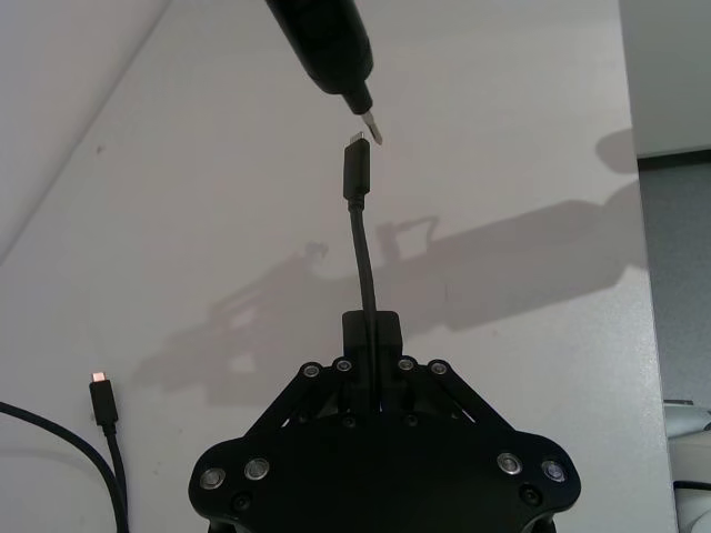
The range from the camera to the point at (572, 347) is 0.257 meters.
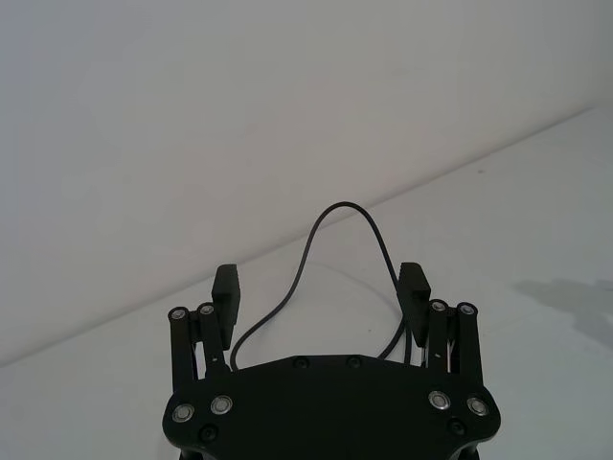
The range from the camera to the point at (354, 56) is 0.422 meters.
